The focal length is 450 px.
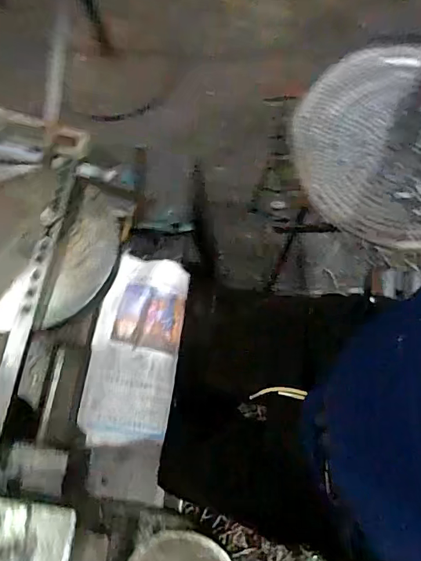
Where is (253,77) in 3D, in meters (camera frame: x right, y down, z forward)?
(0.168, -0.772, 1.720)

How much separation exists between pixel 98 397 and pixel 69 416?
40 mm

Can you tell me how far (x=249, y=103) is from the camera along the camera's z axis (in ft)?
5.907

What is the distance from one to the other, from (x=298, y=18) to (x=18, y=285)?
1.667 metres

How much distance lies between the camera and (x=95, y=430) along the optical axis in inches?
21.51

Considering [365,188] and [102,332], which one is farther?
[365,188]

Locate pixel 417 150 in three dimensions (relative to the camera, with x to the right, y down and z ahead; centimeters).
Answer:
(34.4, -21.5, 72.5)

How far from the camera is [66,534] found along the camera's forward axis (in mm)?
371

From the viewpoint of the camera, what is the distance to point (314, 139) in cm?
74.5

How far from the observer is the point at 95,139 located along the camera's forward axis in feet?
5.445

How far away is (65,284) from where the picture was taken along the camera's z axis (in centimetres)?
48.8

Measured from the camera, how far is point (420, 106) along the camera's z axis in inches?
28.92

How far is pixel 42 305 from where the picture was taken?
0.476 m

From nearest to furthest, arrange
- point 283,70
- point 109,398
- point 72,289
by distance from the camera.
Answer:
point 72,289
point 109,398
point 283,70

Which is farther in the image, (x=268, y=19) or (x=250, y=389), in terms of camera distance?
(x=268, y=19)

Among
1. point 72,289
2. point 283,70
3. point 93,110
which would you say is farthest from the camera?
point 283,70

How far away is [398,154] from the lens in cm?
72.9

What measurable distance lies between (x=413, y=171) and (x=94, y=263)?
530 mm

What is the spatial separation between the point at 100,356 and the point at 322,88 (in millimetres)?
567

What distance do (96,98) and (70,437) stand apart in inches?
54.53

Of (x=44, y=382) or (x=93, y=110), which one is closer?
(x=44, y=382)

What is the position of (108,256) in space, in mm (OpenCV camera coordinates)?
(-113, -27, 512)

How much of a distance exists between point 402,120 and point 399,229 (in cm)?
20.3
